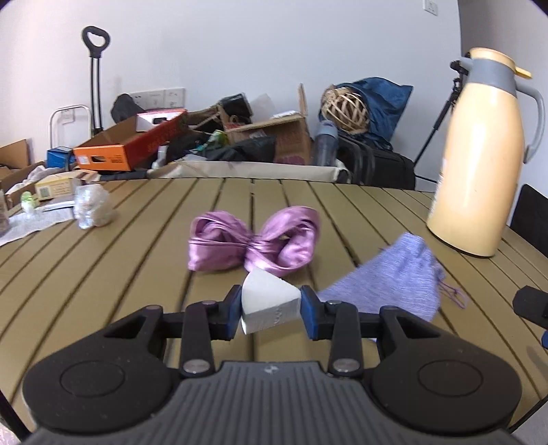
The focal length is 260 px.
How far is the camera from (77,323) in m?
0.162

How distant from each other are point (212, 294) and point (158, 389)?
177mm

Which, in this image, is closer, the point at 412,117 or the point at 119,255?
the point at 119,255

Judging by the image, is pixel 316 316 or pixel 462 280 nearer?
pixel 316 316

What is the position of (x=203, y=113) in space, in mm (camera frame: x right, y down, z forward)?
(-266, -444, 895)

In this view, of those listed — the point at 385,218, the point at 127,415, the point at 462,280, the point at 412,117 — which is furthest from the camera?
the point at 412,117

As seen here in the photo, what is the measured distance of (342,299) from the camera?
218 mm

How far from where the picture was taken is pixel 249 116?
35.17 inches

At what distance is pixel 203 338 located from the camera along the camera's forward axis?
0.072 metres

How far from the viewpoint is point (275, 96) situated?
3.190 ft

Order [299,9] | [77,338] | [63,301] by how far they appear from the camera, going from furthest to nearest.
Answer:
[299,9], [63,301], [77,338]

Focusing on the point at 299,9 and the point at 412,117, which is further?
the point at 412,117

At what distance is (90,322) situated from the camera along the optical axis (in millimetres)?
167

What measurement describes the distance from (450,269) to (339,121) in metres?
0.792

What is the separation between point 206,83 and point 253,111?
0.271 meters

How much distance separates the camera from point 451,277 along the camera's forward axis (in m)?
0.255

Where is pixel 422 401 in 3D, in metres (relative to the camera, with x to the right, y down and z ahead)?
(0.034, 0.039, 0.040)

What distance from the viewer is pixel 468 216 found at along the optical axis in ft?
0.948

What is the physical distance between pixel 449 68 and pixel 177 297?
153.8 centimetres

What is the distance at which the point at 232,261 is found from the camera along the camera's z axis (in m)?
0.248

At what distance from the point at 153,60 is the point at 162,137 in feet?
1.754

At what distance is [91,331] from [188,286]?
0.336 ft

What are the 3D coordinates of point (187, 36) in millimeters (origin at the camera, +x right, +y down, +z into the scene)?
(-362, -818, 819)
